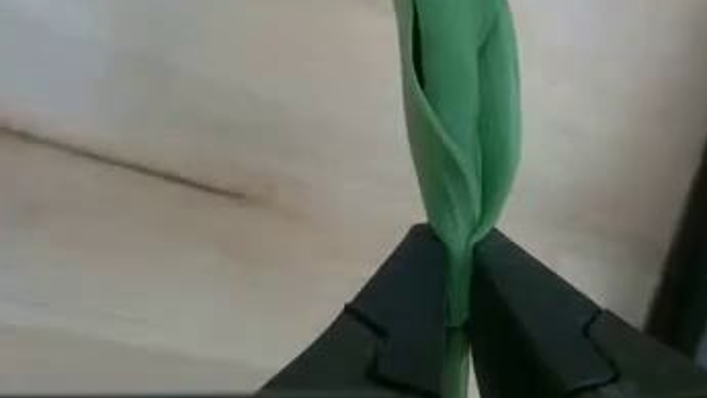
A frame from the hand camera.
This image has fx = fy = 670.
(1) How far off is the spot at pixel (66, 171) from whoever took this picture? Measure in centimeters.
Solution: 14.7 cm
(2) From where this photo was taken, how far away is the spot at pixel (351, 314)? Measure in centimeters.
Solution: 7.6 cm
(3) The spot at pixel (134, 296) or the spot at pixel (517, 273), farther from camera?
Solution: The spot at pixel (134, 296)
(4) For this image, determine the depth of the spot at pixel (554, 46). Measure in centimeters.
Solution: 17.3 cm
